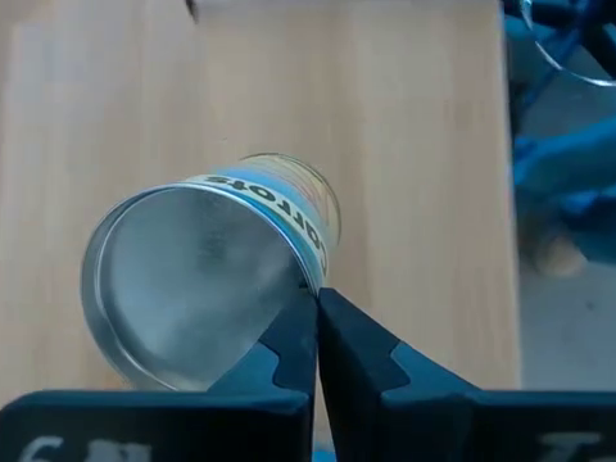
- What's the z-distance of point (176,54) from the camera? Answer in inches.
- Estimated at 16.3 inches.
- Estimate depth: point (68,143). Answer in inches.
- That's 15.8 inches.
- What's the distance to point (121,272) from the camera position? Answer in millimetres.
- Estimated at 120 millimetres.
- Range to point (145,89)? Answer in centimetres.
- It's roughly 41.1 centimetres from the lens.
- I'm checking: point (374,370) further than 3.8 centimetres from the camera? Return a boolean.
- True
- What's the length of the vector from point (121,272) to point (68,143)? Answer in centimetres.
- Looks like 35.4 centimetres.
